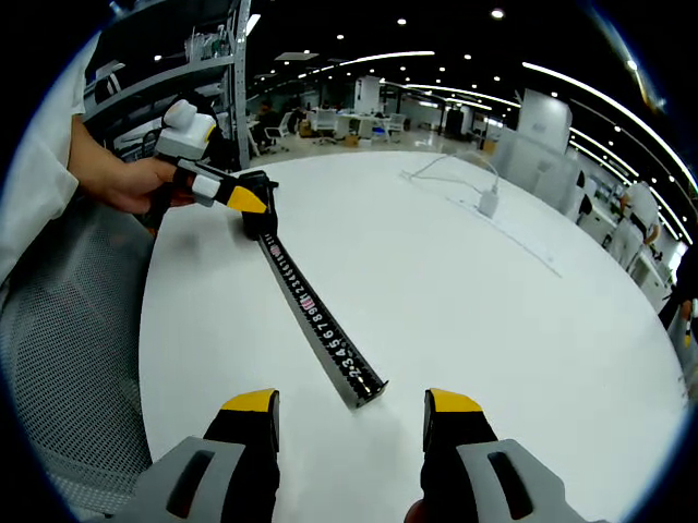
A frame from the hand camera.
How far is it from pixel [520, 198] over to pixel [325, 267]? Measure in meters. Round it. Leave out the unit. 0.66
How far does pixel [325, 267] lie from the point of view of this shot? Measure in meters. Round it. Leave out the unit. 0.26
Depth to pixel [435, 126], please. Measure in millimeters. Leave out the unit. 4478
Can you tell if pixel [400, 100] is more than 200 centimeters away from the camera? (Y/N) Y
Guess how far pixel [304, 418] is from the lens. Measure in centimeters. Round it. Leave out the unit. 14
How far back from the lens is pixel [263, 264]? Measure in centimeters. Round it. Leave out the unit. 26
